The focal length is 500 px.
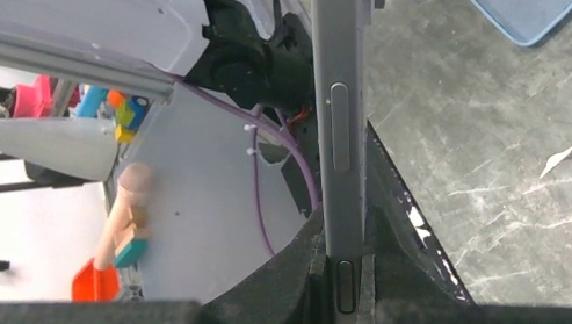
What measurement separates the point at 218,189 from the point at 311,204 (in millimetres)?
199

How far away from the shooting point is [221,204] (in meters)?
0.676

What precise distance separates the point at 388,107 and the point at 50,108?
43.26 inches

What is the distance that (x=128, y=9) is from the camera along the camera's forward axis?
0.408 metres

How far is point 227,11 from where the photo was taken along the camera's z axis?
0.469 meters

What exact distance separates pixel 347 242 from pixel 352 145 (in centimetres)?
2.3

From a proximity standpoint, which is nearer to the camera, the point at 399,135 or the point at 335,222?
the point at 335,222

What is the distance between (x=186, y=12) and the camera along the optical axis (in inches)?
17.10

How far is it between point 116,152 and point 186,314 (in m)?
1.025

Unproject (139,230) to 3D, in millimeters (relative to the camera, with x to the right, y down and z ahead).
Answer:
(-225, 107, 846)

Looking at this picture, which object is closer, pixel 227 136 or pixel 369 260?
pixel 369 260

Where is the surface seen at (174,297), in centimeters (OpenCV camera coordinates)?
(-15.2, 19.0, 74.4)

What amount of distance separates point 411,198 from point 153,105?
1.956 ft

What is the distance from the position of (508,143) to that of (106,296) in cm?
218.1

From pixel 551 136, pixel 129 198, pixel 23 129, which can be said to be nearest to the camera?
pixel 551 136

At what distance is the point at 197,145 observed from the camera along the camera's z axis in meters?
0.752

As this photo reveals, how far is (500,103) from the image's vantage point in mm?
367

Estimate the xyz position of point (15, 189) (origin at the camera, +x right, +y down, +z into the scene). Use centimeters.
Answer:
(-91.5, 9.4, 190.6)

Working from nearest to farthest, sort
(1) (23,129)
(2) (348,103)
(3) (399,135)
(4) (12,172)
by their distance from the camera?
(2) (348,103), (3) (399,135), (1) (23,129), (4) (12,172)

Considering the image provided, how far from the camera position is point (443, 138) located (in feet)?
1.337

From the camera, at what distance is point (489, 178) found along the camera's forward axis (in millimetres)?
368

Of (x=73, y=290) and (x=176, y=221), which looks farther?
(x=73, y=290)

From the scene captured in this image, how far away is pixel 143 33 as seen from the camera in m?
0.423
